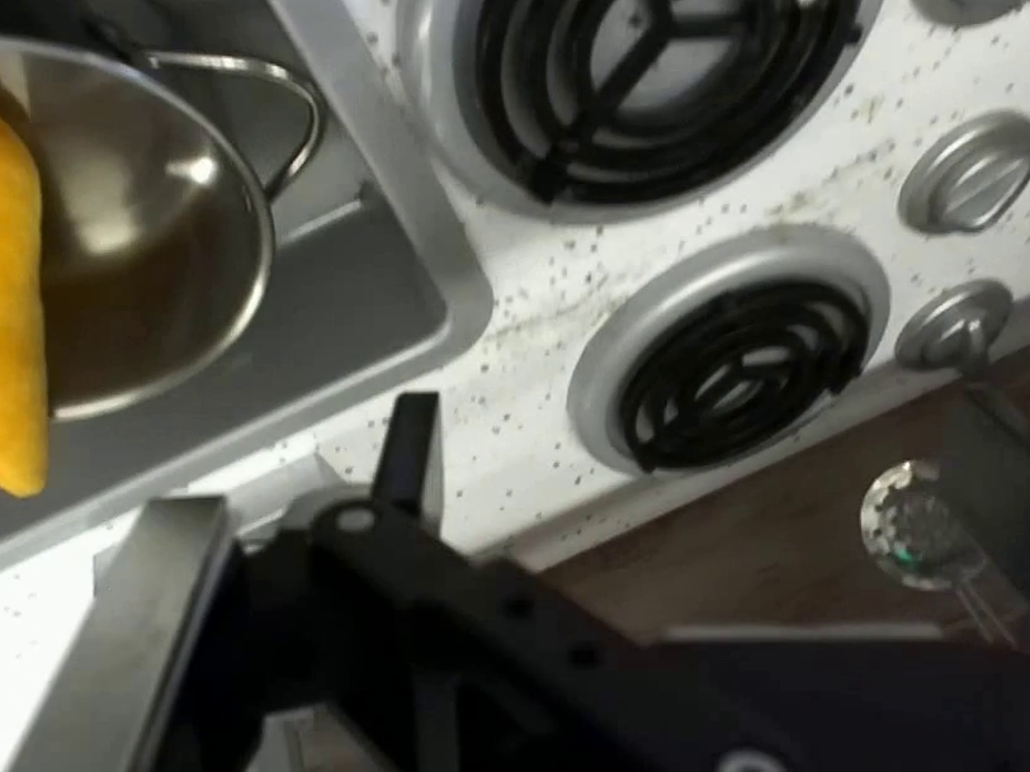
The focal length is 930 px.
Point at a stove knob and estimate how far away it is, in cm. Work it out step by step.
Location: (973, 171)
Edges: (922, 232), (1022, 116)
Size in the image = sqrt((1022 - 922)^2 + (232 - 116)^2) = 153 px
Real size: about 5.1 cm
Depth = focal length * real size / size in the image = 930 * 5.1 / 153 = 31.0 cm
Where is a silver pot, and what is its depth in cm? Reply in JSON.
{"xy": [156, 216], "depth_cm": 26.9}
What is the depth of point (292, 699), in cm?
10.0
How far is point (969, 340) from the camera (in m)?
0.405
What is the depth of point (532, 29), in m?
0.229
